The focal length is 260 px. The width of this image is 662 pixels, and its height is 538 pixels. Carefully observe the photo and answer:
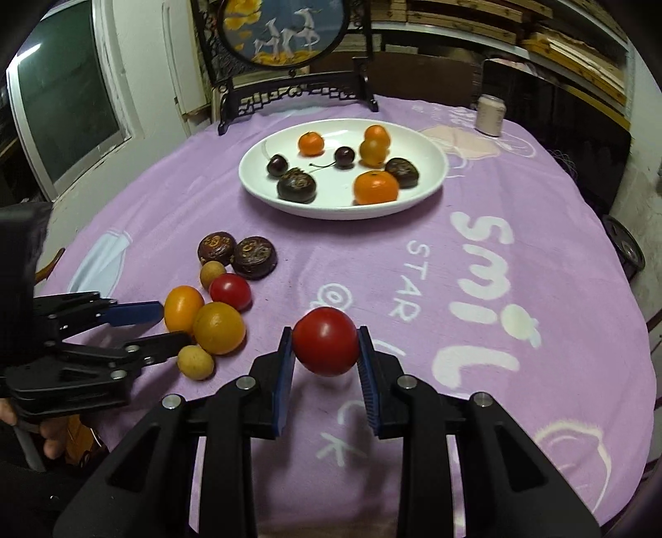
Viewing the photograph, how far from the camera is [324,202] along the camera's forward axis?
260 mm

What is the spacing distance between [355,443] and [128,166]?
1.491m

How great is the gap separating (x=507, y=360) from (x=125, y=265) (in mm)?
380

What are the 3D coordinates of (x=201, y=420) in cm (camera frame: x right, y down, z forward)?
(-3.8, 4.6, 6.1)

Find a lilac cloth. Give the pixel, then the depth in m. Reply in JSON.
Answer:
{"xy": [413, 265], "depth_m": 0.205}

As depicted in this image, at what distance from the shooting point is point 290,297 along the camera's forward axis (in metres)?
0.194

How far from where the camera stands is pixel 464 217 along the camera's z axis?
239 mm

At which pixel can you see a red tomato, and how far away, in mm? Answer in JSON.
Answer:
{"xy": [326, 341], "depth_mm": 98}

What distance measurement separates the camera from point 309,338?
3.95 inches

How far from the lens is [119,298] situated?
200 millimetres

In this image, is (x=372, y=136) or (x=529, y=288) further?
(x=372, y=136)

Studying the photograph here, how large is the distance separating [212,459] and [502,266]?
0.242m

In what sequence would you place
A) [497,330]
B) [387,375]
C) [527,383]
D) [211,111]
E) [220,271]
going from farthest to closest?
[211,111] → [220,271] → [497,330] → [527,383] → [387,375]

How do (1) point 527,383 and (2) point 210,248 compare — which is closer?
(1) point 527,383

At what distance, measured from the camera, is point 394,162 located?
261mm

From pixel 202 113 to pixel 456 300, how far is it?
1724 mm

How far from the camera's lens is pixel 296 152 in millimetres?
343

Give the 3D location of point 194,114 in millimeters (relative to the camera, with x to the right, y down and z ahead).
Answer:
(-807, -947, 1178)

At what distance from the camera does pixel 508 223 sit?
22.7 centimetres
